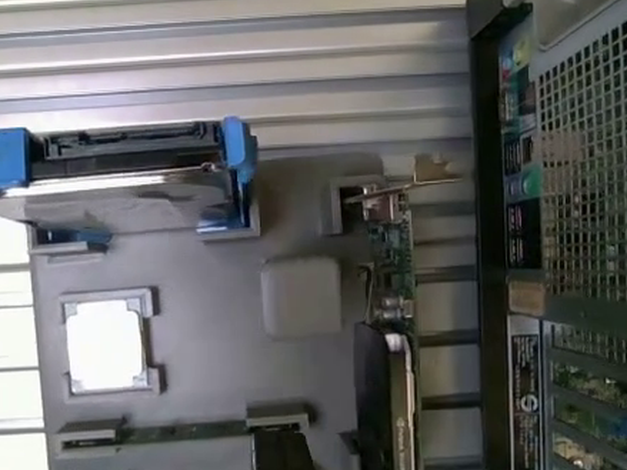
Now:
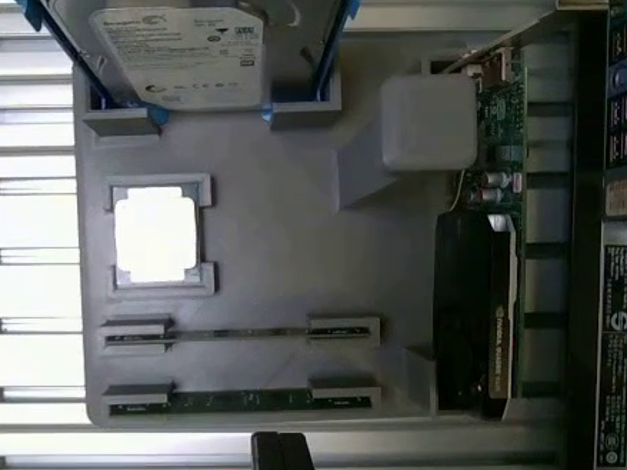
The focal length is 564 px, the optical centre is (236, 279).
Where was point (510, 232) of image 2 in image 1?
[405, 351]
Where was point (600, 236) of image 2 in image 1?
[506, 327]
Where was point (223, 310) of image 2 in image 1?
[169, 408]
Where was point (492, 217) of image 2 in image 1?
[389, 337]
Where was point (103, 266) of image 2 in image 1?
[59, 375]
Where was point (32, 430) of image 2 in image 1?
out of view
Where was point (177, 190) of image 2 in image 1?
[122, 304]
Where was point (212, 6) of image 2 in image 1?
[118, 198]
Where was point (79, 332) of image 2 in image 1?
[42, 430]
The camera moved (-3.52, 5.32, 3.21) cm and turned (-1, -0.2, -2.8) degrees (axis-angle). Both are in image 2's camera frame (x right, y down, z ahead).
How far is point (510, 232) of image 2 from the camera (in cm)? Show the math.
Same point in image 1: (405, 351)
Lens distortion: small
With the camera's turn undone = (405, 351) rotated by (1, 0.2, 2.8) degrees = (403, 349)
Parallax in y = 349 - 232 = 117 px
Pixels from centre = 349 - 279 = 70 px
Depth = (focal length * move down - pixels from centre * move ahead) / parallax = (564 * 5.32 - 70 * 3.21) / 117 = (3000.48 - 224.7) / 117 = 2775.78 / 117 = 23.7 cm
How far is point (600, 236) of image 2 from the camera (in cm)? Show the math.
Same point in image 1: (506, 327)
Lens distortion: small
With the camera's turn undone = (506, 327) rotated by (1, 0.2, 2.8) degrees = (506, 330)
Parallax in x = 506 - 600 = -94 px
Pixels from centre = 506 - 236 = 270 px
Depth = (focal length * move right - pixels from centre * move ahead) / parallax = (564 * (-3.52) - 270 * 3.21) / (-94) = (-1985.28 - 866.7) / (-94) = -2851.98 / (-94) = 30.3 cm
